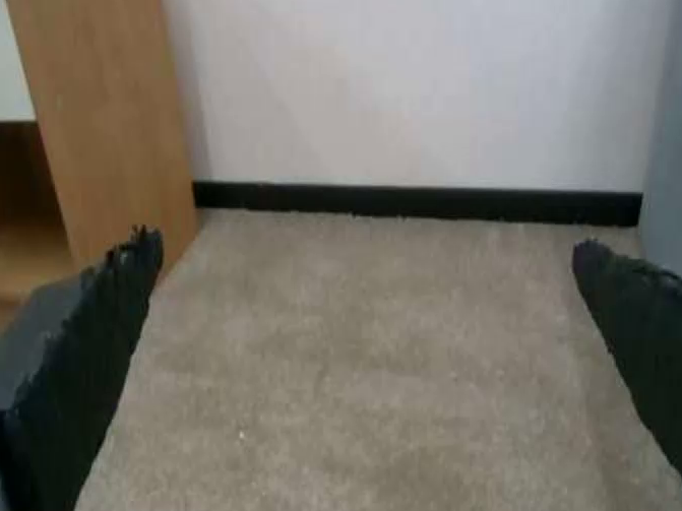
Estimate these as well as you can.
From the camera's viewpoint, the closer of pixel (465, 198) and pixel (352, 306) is pixel (352, 306).
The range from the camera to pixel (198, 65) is 96.8 cm.
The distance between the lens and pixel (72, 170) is 67.7 cm.
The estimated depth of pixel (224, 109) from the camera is 99.1 cm.
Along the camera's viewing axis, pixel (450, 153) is 91.1 cm out.
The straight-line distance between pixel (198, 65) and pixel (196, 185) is 19.6 cm.
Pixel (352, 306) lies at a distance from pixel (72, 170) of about 43.4 cm.
